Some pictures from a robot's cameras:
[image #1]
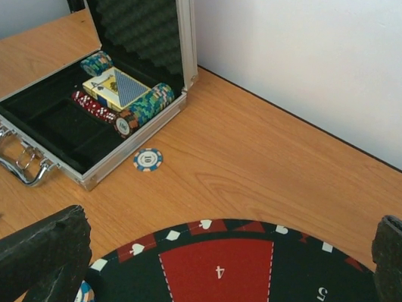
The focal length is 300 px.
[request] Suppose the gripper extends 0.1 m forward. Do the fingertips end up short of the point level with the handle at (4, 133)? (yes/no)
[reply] yes
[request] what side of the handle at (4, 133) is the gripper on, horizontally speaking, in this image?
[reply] right
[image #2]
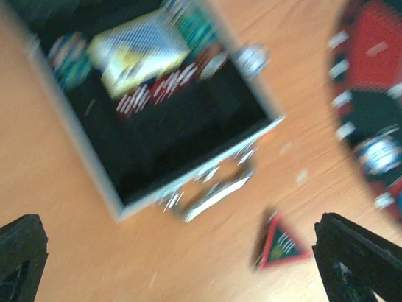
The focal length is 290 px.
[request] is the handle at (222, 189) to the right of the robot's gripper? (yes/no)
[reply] yes
